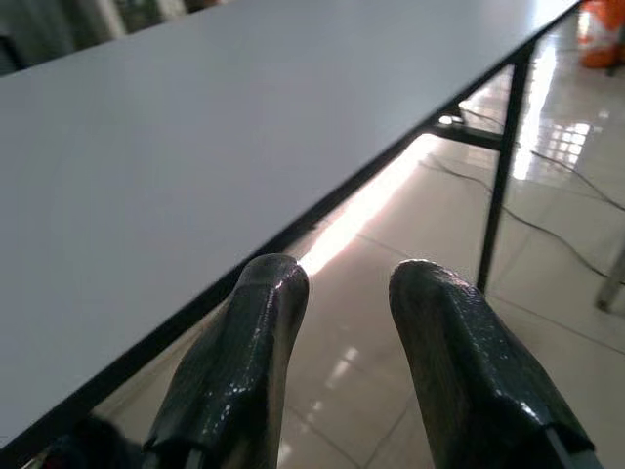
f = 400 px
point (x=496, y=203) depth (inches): 32
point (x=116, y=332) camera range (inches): 8
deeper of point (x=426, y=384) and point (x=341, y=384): point (x=341, y=384)
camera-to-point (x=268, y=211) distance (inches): 10
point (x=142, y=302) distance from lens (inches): 8
